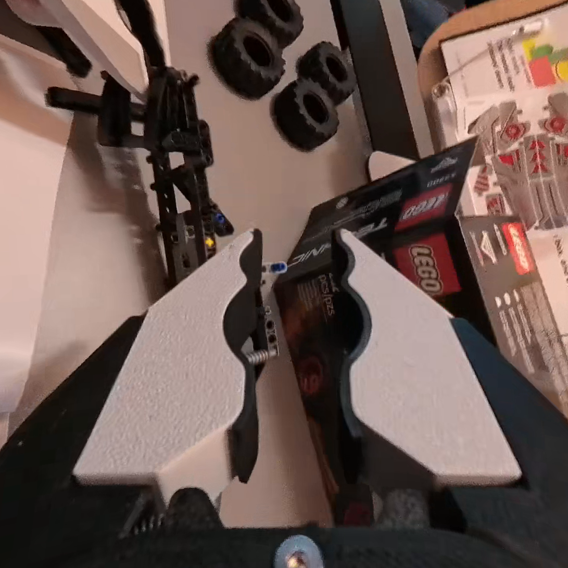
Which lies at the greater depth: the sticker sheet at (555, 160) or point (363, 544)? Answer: That would be the sticker sheet at (555, 160).
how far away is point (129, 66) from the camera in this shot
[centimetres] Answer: 19.1 cm, roughly.
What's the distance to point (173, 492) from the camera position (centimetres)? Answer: That's 6.5 cm.
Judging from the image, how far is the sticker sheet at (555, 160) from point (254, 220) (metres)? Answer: About 0.221 m apart.
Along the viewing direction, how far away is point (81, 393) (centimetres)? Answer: 7.7 cm or so.
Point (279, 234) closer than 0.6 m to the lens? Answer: Yep
